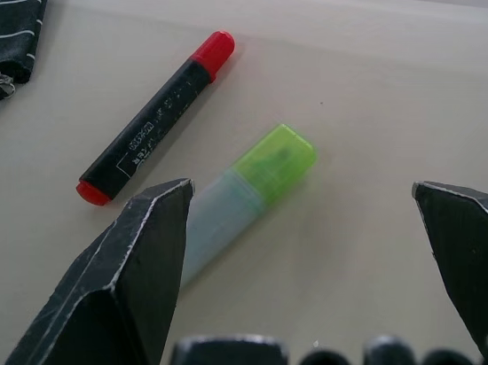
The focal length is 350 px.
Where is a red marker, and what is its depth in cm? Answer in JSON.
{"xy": [119, 161], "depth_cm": 17.4}
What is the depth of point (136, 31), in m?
0.237
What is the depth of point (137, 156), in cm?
17.9
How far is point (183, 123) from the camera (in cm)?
19.2
